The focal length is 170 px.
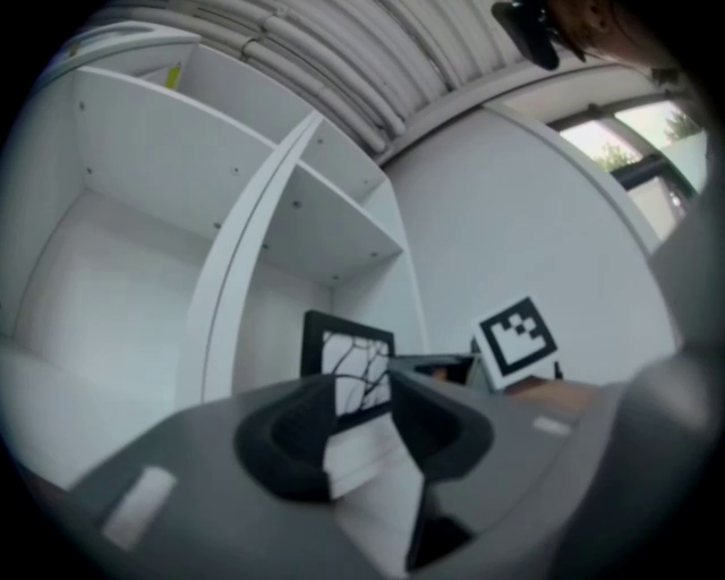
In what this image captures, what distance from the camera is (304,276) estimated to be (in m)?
0.427

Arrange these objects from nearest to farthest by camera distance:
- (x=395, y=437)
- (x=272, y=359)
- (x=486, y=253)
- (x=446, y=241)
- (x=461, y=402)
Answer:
(x=461, y=402) → (x=395, y=437) → (x=272, y=359) → (x=486, y=253) → (x=446, y=241)

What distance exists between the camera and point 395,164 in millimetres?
1123

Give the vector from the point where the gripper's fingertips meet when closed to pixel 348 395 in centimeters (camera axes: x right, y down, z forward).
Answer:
(-2.6, 5.5, 4.8)

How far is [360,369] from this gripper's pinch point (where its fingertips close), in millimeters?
84

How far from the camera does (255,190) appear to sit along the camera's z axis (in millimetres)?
128

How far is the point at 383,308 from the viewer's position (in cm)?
34.9

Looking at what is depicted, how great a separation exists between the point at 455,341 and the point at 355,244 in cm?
47.0

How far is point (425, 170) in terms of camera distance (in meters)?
0.890

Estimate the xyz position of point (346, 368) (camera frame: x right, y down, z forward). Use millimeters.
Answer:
(-20, 82, 167)

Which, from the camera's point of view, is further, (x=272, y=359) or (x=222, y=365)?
(x=272, y=359)

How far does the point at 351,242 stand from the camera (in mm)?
328

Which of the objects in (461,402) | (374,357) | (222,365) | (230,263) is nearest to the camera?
(461,402)

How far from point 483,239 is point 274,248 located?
27.02 inches

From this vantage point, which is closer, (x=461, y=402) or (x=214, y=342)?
(x=461, y=402)

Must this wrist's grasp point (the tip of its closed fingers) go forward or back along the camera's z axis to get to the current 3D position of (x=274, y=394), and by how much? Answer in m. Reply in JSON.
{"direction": "back", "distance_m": 0.052}

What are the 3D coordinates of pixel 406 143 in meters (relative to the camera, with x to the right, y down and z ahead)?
(0.296, -1.073, 1.010)

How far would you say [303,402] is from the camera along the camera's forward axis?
61 millimetres

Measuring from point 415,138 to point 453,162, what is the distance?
0.465 m

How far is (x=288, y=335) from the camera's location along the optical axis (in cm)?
35.3

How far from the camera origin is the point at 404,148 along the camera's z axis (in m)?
1.126

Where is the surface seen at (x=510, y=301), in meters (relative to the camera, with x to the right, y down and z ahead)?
(0.129, 0.011, 0.126)

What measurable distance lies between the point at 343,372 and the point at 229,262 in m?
0.141

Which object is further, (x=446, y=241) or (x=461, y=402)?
(x=446, y=241)

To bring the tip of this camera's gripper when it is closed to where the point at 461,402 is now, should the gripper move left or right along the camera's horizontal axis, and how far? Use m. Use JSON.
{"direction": "right", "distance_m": 0.026}

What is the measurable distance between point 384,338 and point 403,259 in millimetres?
181

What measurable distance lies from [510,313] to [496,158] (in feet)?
3.156
